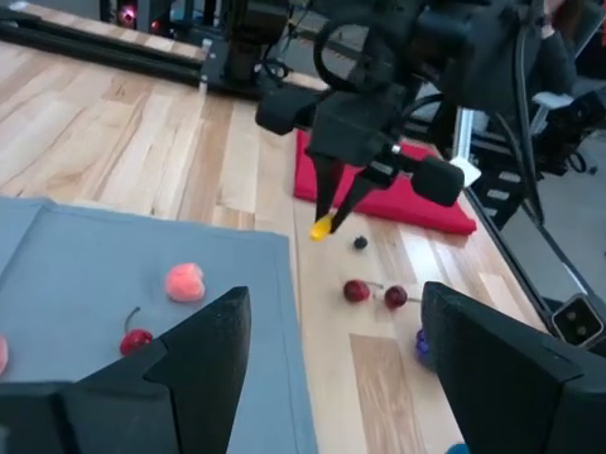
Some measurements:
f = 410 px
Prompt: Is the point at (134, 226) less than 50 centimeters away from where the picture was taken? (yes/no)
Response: Yes.

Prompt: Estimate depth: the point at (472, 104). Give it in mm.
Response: 263 millimeters.

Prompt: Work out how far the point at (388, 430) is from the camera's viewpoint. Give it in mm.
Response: 298 millimeters.

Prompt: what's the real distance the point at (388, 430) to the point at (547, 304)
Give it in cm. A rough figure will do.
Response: 29 centimeters.

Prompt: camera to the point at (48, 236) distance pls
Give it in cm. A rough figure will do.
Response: 34 centimeters.

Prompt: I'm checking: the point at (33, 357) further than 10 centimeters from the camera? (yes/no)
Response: Yes.

